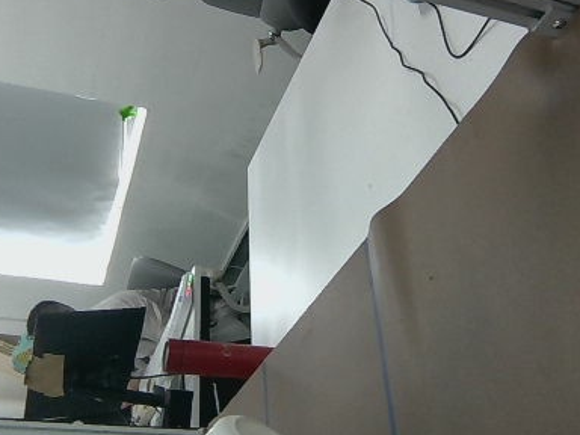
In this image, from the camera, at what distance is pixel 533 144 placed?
1.860 ft

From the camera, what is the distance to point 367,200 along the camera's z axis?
113.5 cm

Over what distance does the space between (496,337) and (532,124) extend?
17.9cm

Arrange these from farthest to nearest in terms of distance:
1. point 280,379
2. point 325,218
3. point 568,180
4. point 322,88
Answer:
1. point 322,88
2. point 325,218
3. point 280,379
4. point 568,180

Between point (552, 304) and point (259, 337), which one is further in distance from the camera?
point (259, 337)

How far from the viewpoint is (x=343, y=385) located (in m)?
0.879

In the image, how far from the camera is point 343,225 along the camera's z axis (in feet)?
4.003

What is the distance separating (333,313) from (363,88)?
1.469 feet

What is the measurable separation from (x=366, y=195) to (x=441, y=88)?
0.259 m

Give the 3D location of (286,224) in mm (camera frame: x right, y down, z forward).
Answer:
(-8, 14, 1534)

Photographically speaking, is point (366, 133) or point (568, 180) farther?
point (366, 133)

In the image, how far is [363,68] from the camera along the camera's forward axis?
1.217 metres

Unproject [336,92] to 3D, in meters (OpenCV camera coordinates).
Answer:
(0.089, -0.241, 1.337)

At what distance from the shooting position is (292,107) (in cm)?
160.0

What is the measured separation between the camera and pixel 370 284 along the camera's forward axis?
2.745 ft

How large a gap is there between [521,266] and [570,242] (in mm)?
59

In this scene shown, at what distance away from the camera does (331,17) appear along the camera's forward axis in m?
1.419

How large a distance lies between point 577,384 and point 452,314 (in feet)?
0.566

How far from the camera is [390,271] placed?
2.586 feet

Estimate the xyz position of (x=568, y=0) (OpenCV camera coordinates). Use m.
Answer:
(0.206, -0.160, 0.505)

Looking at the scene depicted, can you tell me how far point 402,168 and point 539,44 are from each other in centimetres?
46.5

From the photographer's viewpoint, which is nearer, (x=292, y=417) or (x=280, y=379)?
(x=292, y=417)

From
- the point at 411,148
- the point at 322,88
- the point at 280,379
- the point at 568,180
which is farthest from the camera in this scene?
the point at 322,88
